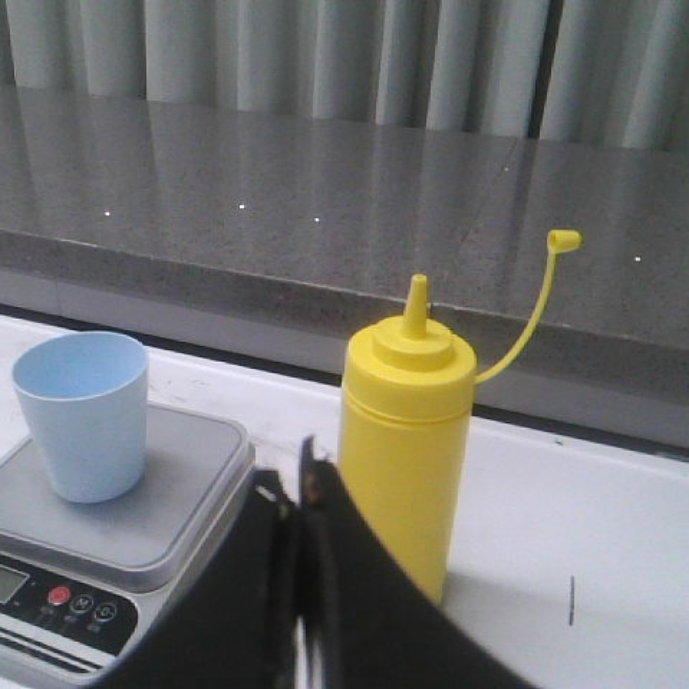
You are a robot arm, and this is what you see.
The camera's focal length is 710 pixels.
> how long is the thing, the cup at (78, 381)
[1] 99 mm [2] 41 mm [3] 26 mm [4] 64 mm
1
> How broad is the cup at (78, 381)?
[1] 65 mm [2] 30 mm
1
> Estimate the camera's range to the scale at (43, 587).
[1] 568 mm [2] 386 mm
2
